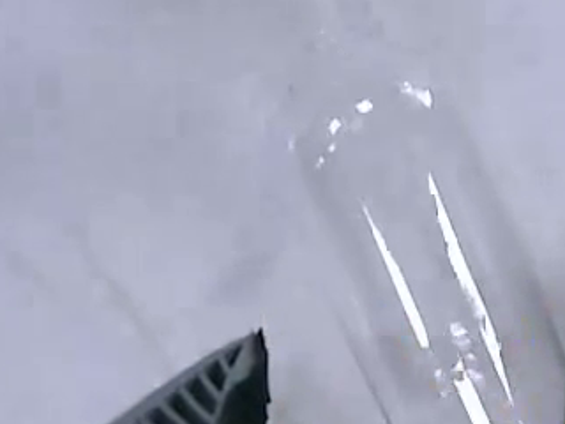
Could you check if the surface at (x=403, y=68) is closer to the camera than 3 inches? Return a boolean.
false
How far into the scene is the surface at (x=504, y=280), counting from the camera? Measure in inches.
7.5 inches
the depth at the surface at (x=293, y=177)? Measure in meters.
0.179 meters
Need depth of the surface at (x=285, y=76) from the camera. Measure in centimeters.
17.2 centimeters
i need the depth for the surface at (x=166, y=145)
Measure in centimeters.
17.5 centimeters
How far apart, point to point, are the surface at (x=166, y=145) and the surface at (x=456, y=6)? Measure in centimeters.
6.9 centimeters
